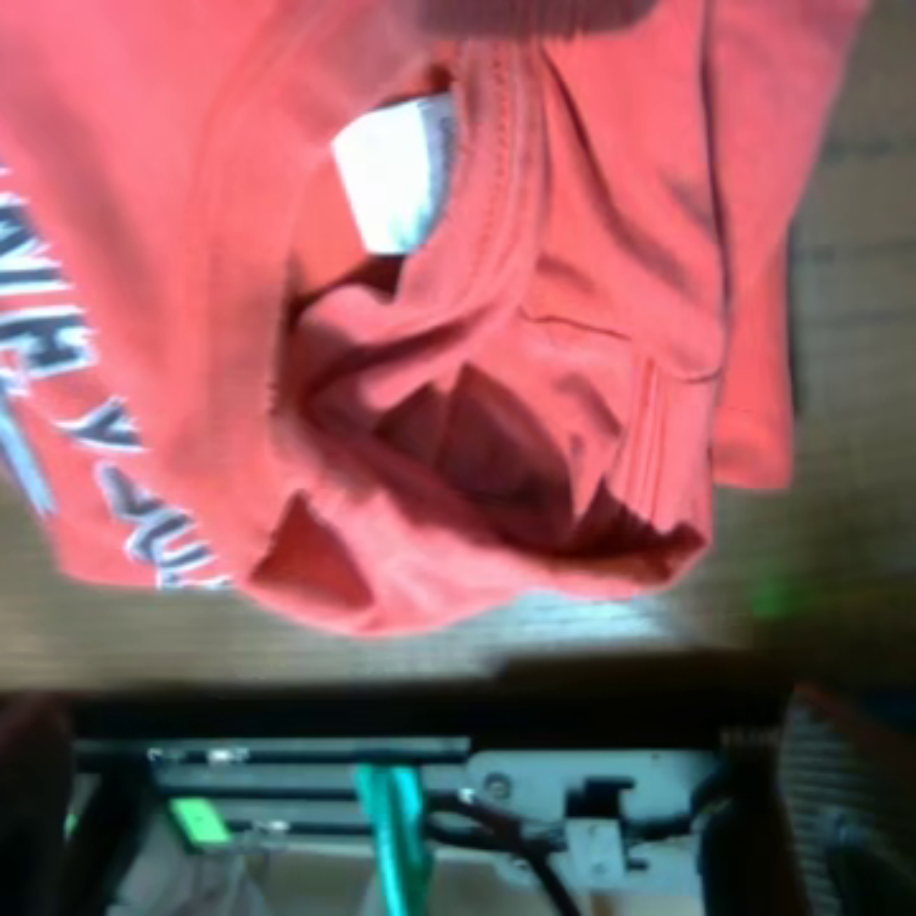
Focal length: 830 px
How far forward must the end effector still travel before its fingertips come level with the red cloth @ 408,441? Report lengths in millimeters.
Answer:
Approx. 124 mm.
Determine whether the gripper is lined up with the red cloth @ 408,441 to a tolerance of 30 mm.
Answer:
Yes.
